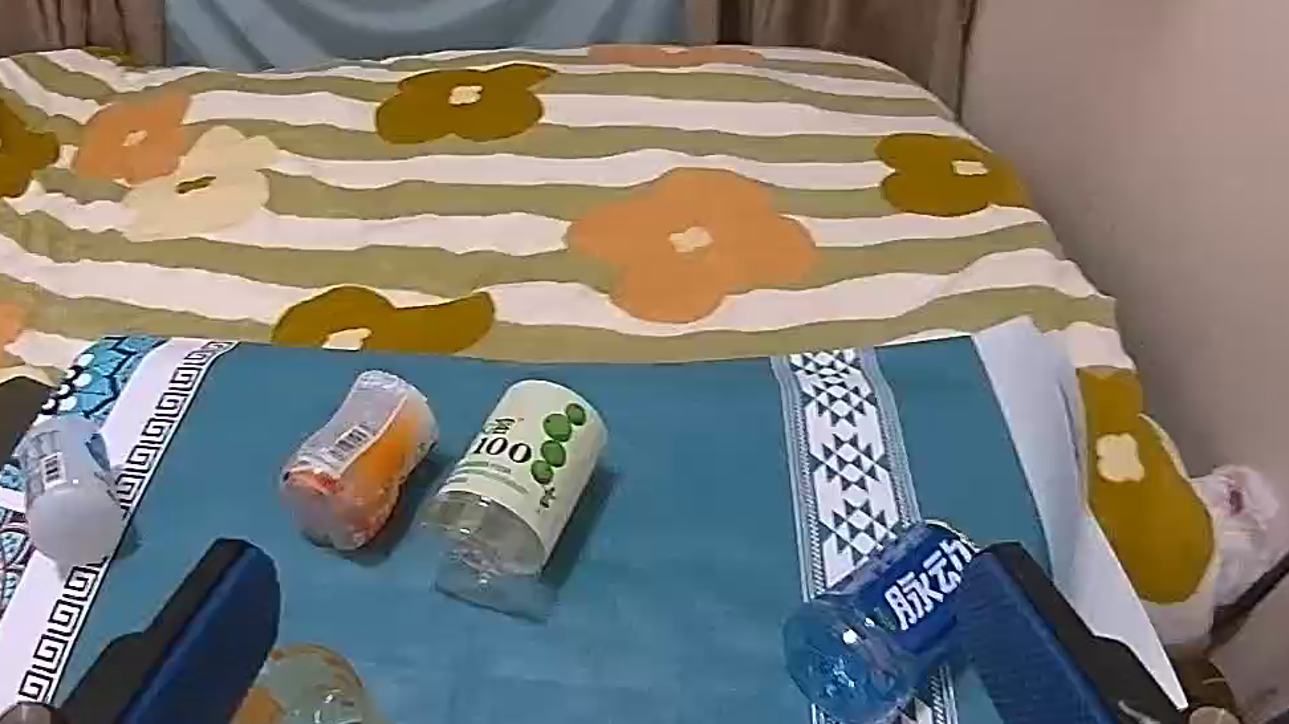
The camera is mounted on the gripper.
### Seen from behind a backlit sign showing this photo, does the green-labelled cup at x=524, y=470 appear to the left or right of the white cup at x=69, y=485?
Left

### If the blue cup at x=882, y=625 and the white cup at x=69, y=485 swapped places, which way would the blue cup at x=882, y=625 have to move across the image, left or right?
Left

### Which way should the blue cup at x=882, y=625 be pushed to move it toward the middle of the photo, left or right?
Left

